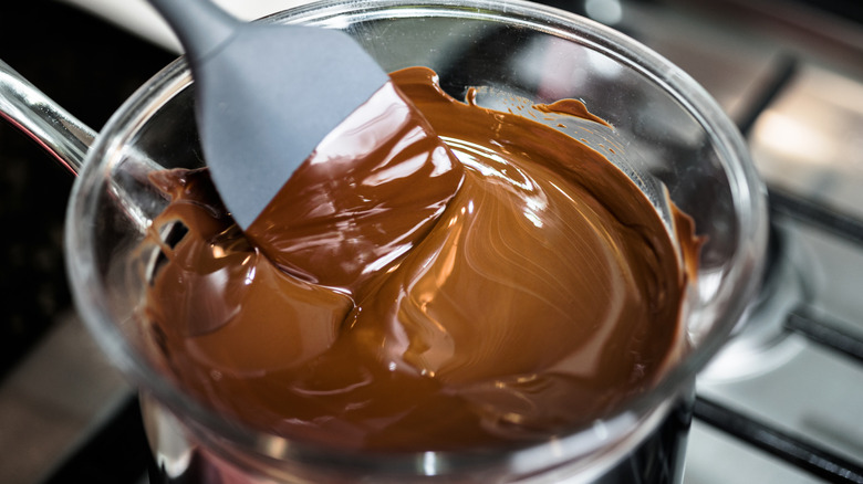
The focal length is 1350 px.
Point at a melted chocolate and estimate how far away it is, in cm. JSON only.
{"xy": [432, 302], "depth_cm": 38.9}
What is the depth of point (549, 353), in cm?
37.8
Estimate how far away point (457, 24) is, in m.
0.41
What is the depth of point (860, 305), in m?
0.52
